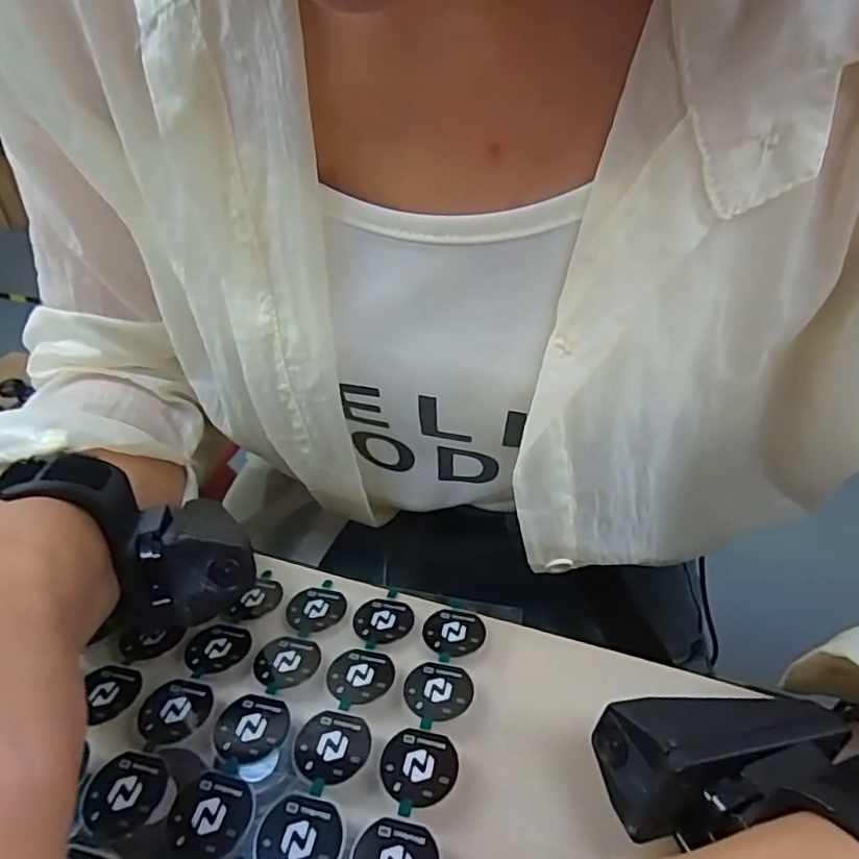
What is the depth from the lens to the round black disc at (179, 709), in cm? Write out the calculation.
Edges: (138, 712), (210, 712)
Actual size across the view ~ 2.5 cm
Size in the image = 210 - 138 = 72 px
Focal length ~ 600 px
Depth = focal length * actual size / size in the image = 600 * 2.5 / 72 = 20.8 cm
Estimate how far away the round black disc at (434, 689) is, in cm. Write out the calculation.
Edges: (403, 693), (474, 693)
Actual size across the view ~ 2.5 cm
Size in the image = 474 - 403 = 71 px
Depth = focal length * actual size / size in the image = 600 * 2.5 / 71 = 21.1 cm
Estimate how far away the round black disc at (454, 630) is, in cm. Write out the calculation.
Edges: (422, 632), (486, 632)
Actual size across the view ~ 2.5 cm
Size in the image = 486 - 422 = 64 px
Depth = focal length * actual size / size in the image = 600 * 2.5 / 64 = 23.4 cm
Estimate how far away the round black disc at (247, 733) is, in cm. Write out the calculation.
Edges: (214, 729), (288, 729)
Actual size across the view ~ 2.5 cm
Size in the image = 288 - 214 = 74 px
Depth = focal length * actual size / size in the image = 600 * 2.5 / 74 = 20.3 cm
